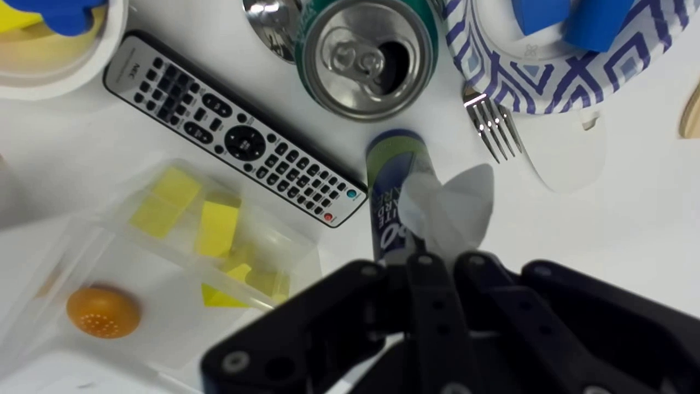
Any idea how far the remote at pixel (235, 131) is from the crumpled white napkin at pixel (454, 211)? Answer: 0.189 metres.
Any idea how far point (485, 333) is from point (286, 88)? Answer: 0.238 metres.
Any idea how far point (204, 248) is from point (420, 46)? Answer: 0.264 metres.
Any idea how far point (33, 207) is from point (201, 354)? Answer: 0.235 metres.
